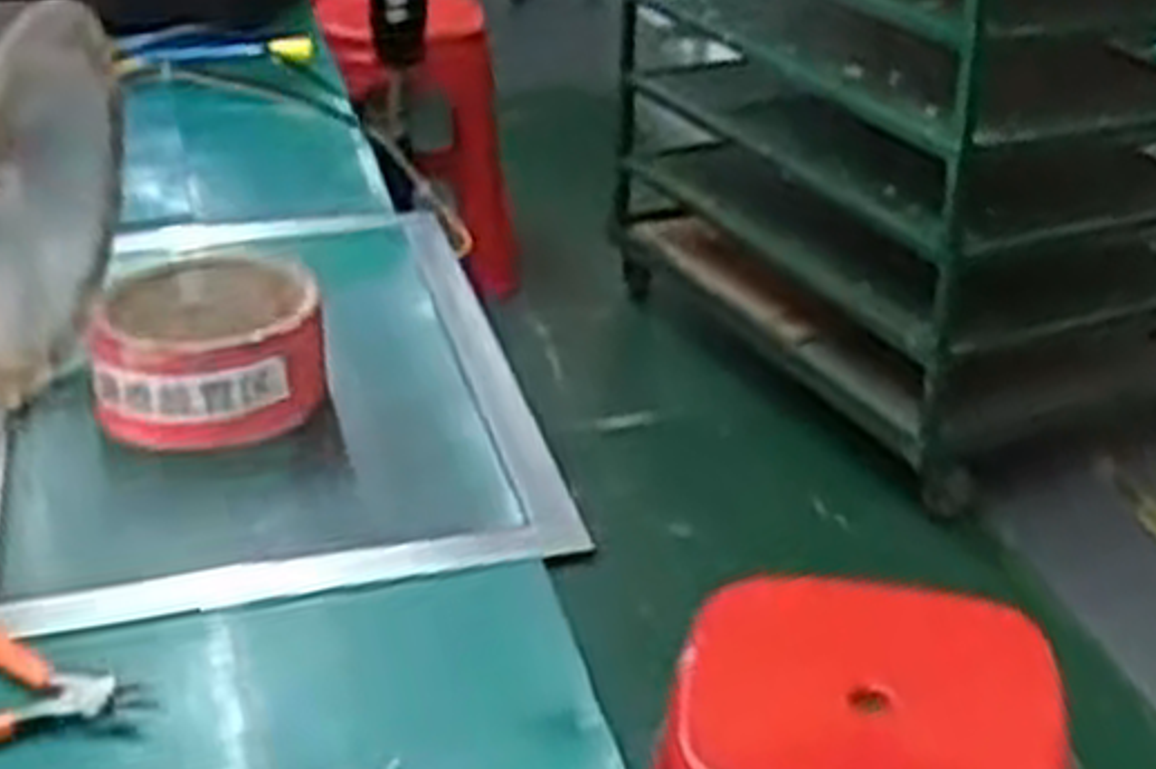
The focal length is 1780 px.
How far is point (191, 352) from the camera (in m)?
0.961
